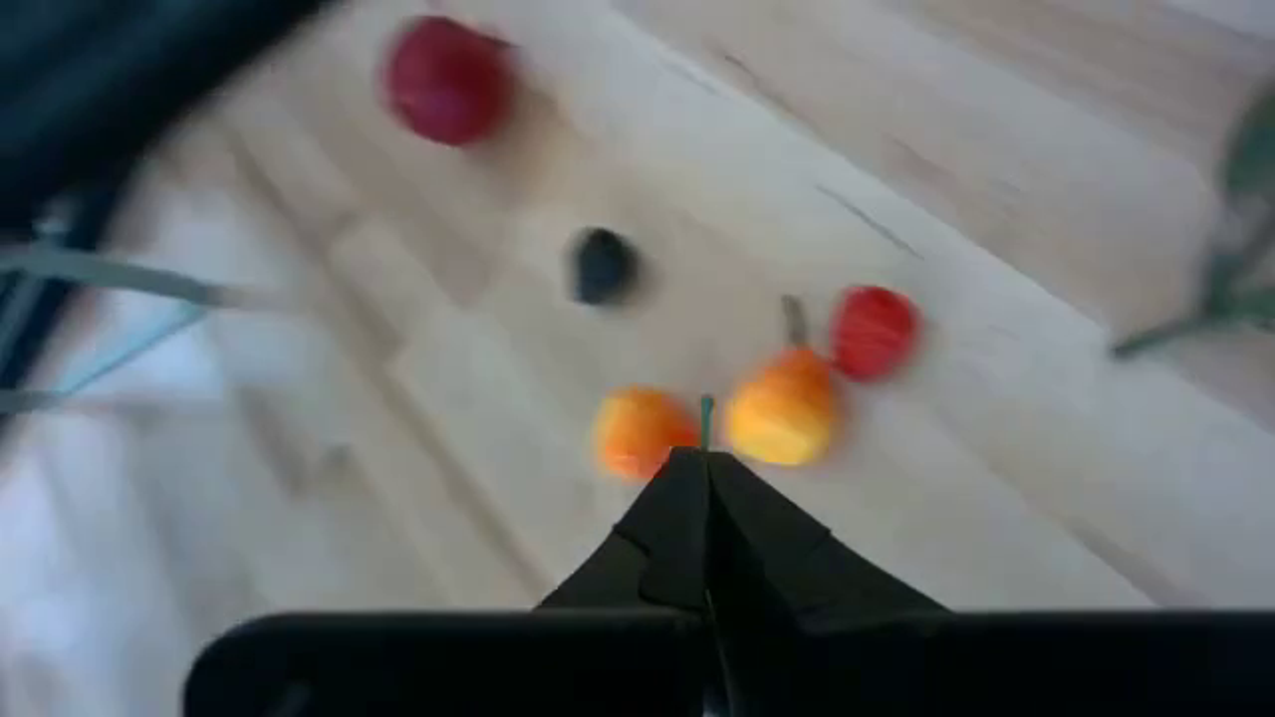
Prompt: What's the minimum gripper opening that fits around the red berry at (879, 319)?
A) 4.6 centimeters B) 10.0 centimeters C) 2.1 centimeters
Response: C) 2.1 centimeters

Prompt: Tell me the distance from the viewpoint to the red berry at (879, 319).
A) 17.2 centimeters B) 50.0 centimeters C) 29.4 centimeters
Response: A) 17.2 centimeters

